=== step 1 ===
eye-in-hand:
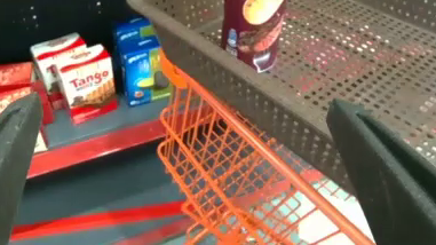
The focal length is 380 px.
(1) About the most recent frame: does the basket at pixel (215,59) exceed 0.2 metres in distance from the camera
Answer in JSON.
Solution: {"answer": true}
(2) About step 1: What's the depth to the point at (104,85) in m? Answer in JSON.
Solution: {"answer_m": 0.692}
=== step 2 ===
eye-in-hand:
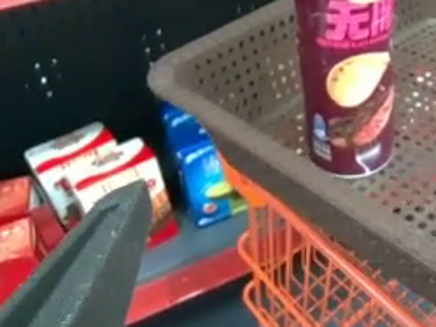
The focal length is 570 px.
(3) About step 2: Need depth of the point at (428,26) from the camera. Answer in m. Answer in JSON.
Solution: {"answer_m": 0.567}
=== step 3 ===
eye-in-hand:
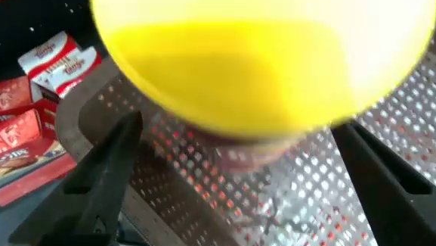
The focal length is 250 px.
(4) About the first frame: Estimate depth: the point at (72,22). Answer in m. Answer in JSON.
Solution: {"answer_m": 0.734}
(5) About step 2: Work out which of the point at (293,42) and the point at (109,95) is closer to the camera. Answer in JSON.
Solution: {"answer": "point at (293,42)"}
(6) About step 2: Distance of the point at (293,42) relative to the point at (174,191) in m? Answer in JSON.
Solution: {"answer_m": 0.356}
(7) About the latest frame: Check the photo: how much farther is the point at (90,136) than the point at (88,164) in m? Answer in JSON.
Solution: {"answer_m": 0.119}
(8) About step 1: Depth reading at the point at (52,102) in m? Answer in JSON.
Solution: {"answer_m": 0.705}
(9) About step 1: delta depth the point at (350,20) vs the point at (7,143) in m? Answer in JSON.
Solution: {"answer_m": 0.453}
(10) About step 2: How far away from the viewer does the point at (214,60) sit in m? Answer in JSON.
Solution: {"answer_m": 0.459}
